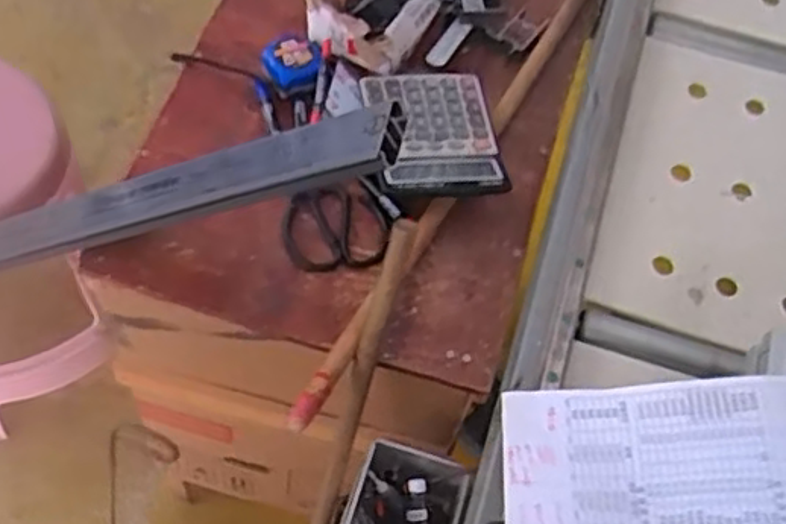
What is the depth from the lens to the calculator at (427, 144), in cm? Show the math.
Opposite edges: (363, 80), (508, 190)
Actual size parallel to the image plane ≈ 19.1 cm
Size in pixels = √((508 − 363)² + (190 − 80)²) = 182 px
Focal length ≈ 870 px
Distance = focal length × actual size / size in pixels = 870 × 19.1 / 182 = 91.3 cm
